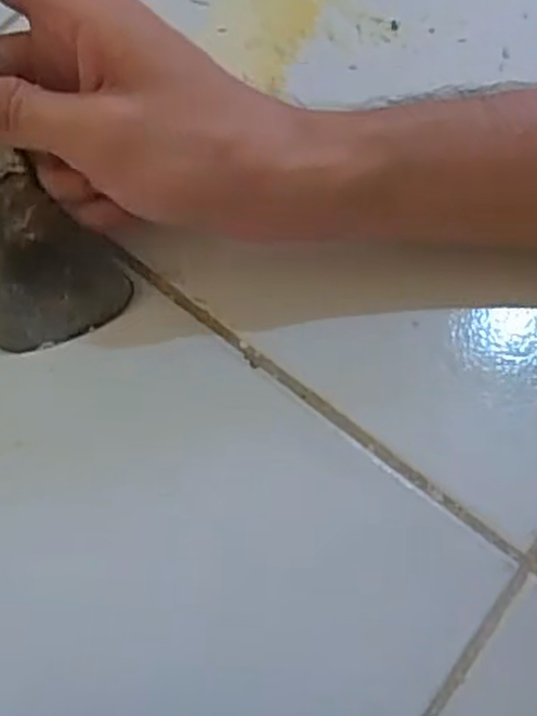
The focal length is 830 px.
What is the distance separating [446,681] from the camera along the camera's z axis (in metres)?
0.269

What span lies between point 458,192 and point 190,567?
0.154 meters

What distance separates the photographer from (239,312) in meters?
0.312

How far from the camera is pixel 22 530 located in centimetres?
28.4

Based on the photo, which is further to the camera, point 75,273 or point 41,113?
point 75,273

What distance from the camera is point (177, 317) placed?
30.6 cm

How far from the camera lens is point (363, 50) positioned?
0.352 m

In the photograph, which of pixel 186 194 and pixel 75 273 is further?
pixel 75 273

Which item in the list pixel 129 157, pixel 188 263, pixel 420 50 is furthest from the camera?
pixel 420 50

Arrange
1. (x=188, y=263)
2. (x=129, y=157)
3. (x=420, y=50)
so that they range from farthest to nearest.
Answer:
1. (x=420, y=50)
2. (x=188, y=263)
3. (x=129, y=157)

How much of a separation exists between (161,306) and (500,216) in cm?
12.4

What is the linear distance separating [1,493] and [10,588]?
0.031 meters

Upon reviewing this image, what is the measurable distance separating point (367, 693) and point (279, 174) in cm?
16.4

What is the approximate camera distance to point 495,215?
281 millimetres

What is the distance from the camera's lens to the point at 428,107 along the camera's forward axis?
269 mm

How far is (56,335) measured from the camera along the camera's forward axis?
0.301 metres

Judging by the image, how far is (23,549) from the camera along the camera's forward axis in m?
0.282

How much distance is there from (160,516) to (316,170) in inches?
5.06

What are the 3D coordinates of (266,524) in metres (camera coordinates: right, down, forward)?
(-0.001, 0.056, 0.290)

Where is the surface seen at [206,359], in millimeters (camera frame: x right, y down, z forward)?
(-23, 0, 302)

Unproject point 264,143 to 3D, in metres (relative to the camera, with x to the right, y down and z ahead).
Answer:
(-0.001, -0.067, 0.255)

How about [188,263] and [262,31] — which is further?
[262,31]
